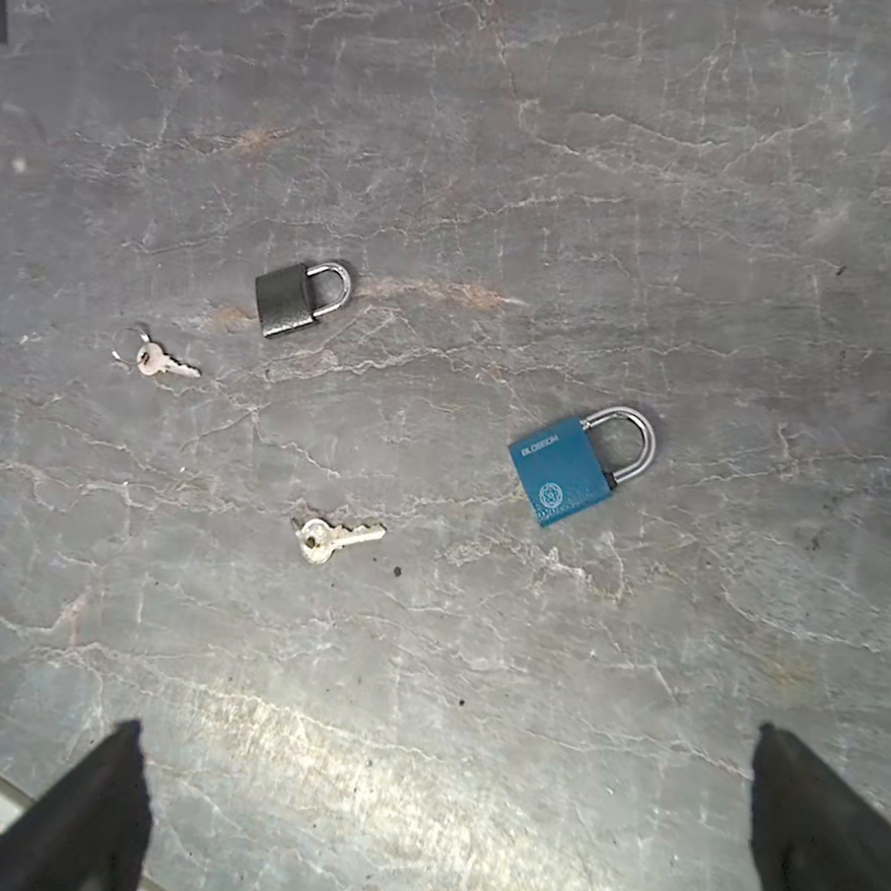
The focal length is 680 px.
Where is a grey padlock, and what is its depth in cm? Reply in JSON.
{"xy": [284, 294], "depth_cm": 35.4}
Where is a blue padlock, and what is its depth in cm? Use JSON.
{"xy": [554, 460], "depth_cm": 30.4}
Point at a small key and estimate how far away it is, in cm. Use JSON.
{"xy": [325, 540], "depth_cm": 33.3}
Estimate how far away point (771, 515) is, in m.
0.29
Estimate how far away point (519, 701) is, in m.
0.30
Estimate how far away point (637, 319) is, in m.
0.32
